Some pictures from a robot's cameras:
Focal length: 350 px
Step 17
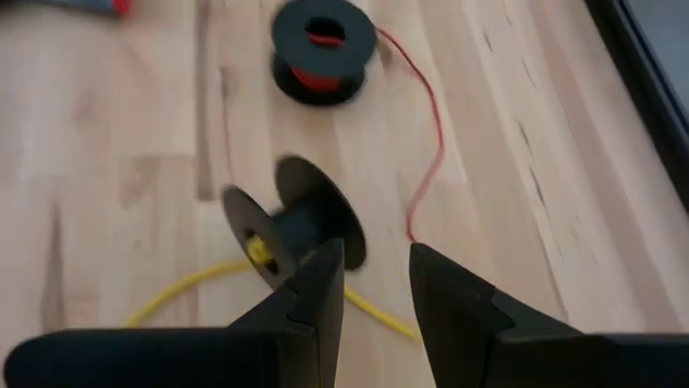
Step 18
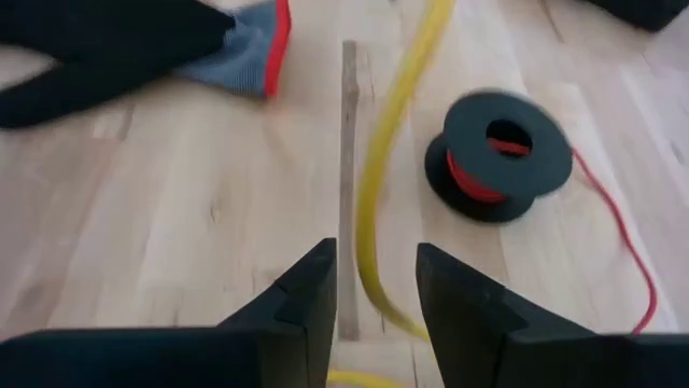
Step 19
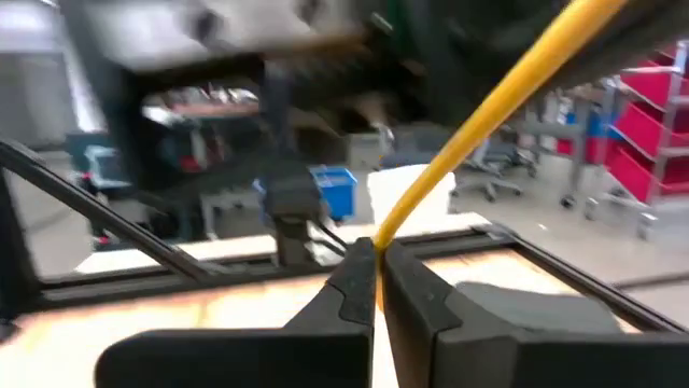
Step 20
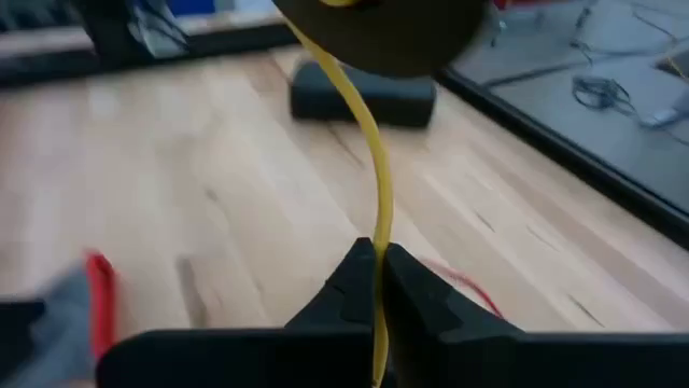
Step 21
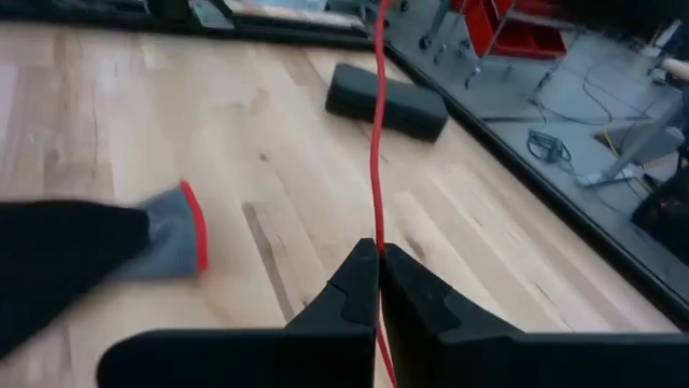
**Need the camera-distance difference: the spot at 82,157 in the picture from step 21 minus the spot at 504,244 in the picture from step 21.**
Roughly -2.8 inches

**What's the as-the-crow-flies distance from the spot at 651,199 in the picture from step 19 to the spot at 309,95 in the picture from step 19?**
Roughly 120.6 inches

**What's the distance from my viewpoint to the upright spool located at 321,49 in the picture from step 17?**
Roughly 8.3 inches

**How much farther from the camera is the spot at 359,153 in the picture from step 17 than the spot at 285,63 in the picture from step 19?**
6.0 inches

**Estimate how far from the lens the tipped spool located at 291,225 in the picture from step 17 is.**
Roughly 5.8 inches

